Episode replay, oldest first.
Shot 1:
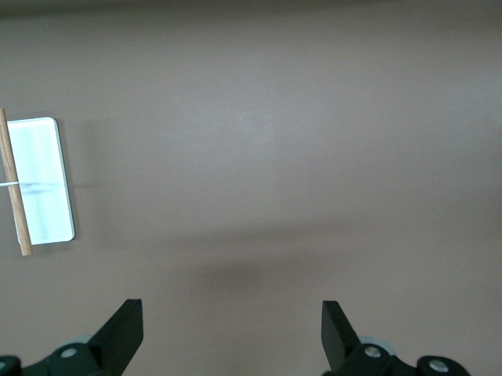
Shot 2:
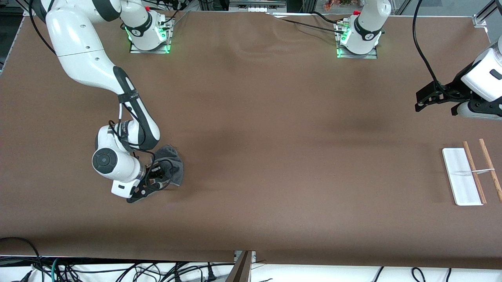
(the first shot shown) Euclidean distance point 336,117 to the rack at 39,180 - 58 centimeters
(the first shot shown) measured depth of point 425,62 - 58 centimeters
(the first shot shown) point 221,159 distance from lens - 59 centimeters
